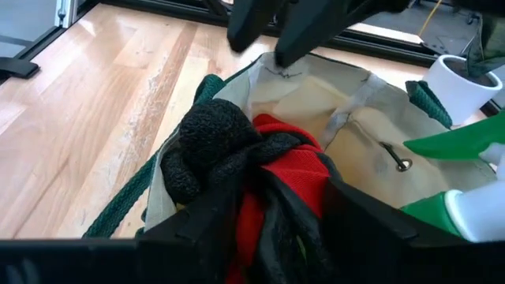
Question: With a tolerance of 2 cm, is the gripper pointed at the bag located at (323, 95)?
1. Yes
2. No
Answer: 2

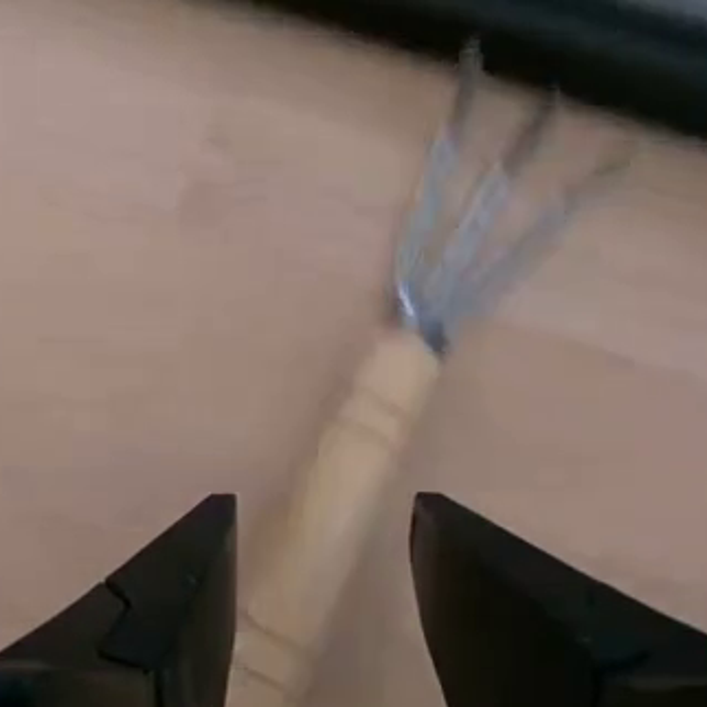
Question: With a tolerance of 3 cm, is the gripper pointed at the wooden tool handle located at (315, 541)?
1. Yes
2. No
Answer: 1

